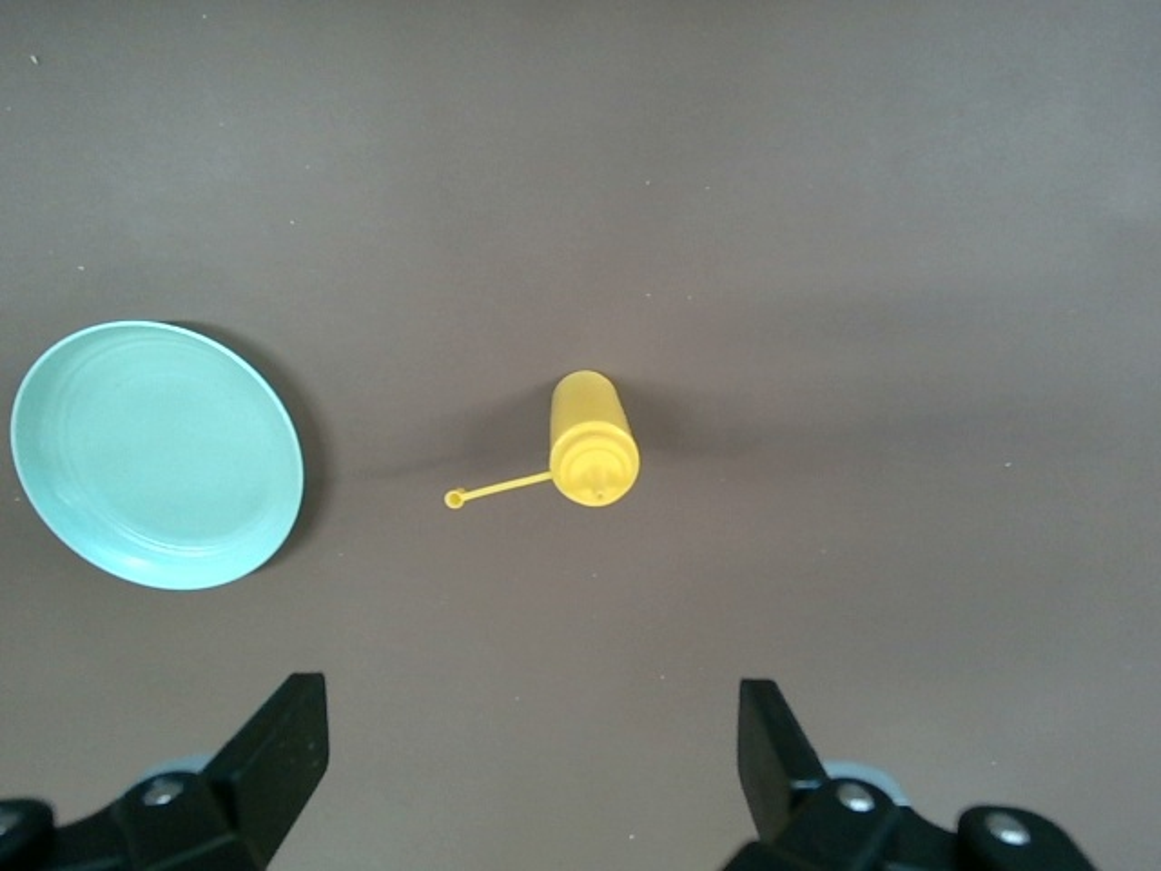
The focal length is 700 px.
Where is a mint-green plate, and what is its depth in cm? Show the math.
Pixel: (155, 449)
Edge pixels: (21, 386), (293, 523)
Span in pixels = √((293 - 21)² + (523 - 386)²) = 305 px
True span ≈ 19.9 cm
Distance = focal length × true span / span in pixels = 700 × 19.9 / 305 = 45.7 cm
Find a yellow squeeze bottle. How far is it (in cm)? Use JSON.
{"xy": [594, 461], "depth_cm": 36.2}
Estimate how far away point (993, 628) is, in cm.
57.3
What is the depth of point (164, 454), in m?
0.507
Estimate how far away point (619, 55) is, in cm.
44.0
